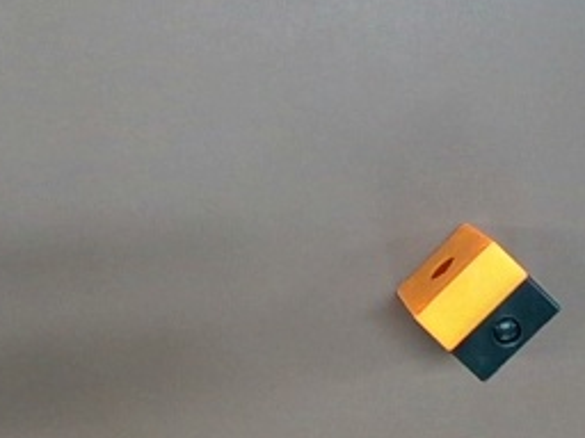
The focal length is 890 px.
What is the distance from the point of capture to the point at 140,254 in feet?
2.113

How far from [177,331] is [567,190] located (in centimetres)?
30.3

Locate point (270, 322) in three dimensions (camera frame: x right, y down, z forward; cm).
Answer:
(-1.7, 7.6, 65.9)

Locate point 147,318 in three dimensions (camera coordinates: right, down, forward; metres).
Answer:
(-0.108, 0.073, 0.652)

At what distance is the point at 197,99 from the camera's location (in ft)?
2.059

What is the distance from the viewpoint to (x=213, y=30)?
0.620m

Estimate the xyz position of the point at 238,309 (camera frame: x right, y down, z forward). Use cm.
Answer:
(-4.1, 6.6, 65.5)

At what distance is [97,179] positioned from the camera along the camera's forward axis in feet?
2.077

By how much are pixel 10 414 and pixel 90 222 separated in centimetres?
16.0

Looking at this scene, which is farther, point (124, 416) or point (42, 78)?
point (124, 416)

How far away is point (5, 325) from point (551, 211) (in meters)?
0.410

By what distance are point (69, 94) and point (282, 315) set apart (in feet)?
0.734

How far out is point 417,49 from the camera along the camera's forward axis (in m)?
0.631

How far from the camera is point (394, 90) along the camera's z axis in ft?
2.083

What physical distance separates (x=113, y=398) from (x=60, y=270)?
10.5cm

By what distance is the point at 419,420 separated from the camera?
2.224 ft

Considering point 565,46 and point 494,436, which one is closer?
point 565,46

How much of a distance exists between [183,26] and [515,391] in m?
0.364

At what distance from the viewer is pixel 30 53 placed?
61.5 cm

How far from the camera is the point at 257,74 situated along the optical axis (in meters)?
0.627

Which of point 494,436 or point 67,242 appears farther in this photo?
point 494,436
